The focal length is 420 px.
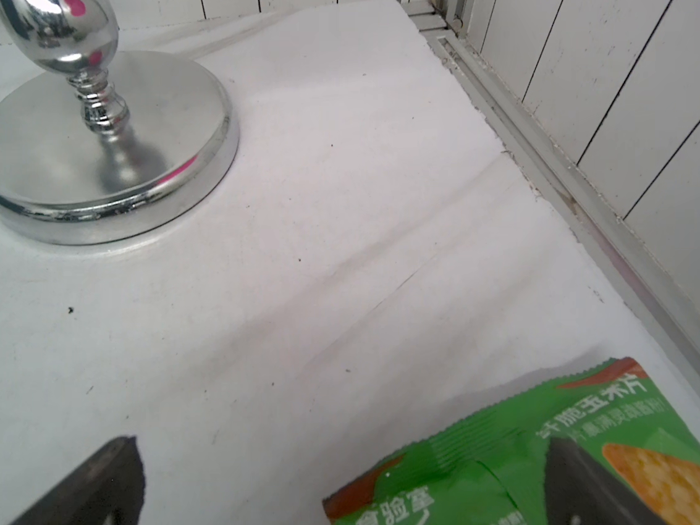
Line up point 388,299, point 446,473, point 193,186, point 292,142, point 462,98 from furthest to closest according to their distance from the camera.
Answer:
1. point 462,98
2. point 292,142
3. point 193,186
4. point 388,299
5. point 446,473

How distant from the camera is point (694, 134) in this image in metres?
0.267

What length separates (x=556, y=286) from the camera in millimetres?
214

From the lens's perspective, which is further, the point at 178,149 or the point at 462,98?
the point at 462,98

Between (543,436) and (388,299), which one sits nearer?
(543,436)

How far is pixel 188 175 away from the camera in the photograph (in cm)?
22.9

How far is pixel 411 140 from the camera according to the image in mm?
272

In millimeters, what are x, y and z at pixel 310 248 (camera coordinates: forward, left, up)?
(221, 21, 8)

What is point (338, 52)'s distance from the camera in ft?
1.088

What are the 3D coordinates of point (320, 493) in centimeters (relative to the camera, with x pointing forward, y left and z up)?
(16.0, 1.1, -7.8)

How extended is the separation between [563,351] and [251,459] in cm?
14.1

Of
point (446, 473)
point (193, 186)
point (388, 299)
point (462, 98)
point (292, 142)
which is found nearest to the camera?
point (446, 473)

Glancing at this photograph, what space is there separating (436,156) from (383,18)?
0.187 metres

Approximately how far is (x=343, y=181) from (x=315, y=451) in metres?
0.140

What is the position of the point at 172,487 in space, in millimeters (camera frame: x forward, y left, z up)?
(159, 66, -76)

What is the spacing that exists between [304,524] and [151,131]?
213mm

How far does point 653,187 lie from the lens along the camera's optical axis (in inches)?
11.43

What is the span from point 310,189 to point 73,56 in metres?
0.138

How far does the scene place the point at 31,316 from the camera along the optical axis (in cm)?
19.5

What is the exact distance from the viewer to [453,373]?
18.6 cm

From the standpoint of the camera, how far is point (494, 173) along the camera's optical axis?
0.847 feet

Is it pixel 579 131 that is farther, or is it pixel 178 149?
pixel 579 131

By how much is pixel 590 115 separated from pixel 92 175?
0.351 metres
